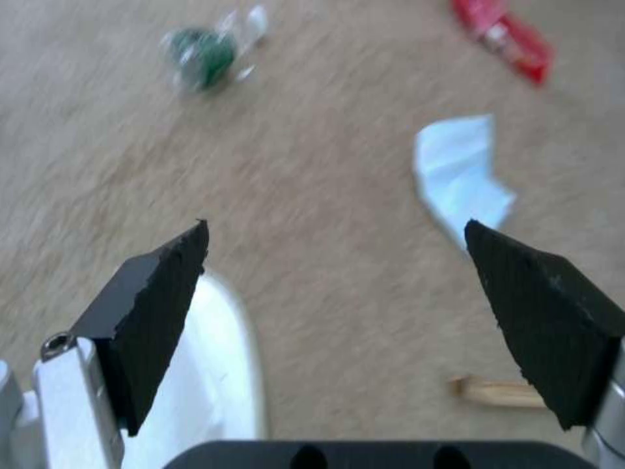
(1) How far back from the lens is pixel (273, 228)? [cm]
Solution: 30.9 cm.
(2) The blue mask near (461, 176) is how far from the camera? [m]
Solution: 0.339 m, roughly.
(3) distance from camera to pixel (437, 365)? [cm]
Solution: Approximately 25.8 cm.
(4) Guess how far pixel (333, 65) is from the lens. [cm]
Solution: That's 44.3 cm.
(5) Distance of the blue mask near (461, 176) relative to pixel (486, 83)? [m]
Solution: roughly 0.184 m
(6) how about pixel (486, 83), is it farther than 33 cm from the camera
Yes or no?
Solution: yes
